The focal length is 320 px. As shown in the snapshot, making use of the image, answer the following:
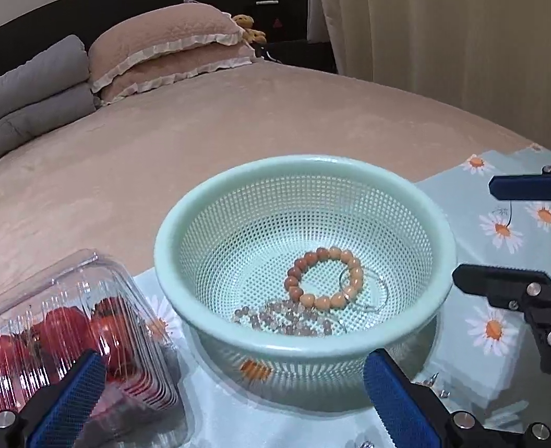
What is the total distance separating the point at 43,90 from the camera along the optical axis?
888 millimetres

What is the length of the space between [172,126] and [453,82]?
3.630 feet

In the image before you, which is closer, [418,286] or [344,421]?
[344,421]

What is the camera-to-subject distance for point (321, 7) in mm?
1547

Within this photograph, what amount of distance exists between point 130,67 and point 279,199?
1.134m

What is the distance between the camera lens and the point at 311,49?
155.9 centimetres

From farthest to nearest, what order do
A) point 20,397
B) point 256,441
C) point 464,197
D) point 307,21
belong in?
1. point 307,21
2. point 464,197
3. point 256,441
4. point 20,397

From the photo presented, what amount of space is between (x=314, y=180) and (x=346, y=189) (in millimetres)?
32

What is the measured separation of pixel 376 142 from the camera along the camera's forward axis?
0.491 metres

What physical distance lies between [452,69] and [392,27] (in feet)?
1.142

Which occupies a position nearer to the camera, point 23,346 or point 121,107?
point 23,346

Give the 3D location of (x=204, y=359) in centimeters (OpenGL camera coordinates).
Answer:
(-5.0, -9.7, -21.3)

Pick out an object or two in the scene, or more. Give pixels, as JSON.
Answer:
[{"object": "pale strand", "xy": [284, 319]}]

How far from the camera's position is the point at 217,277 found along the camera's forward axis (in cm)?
27.5

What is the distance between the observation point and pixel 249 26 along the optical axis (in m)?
1.531

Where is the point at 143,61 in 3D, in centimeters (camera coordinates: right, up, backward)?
(-50.7, 67.7, -111.2)

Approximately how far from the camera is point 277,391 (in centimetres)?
19.4

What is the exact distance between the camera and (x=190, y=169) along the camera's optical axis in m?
0.462
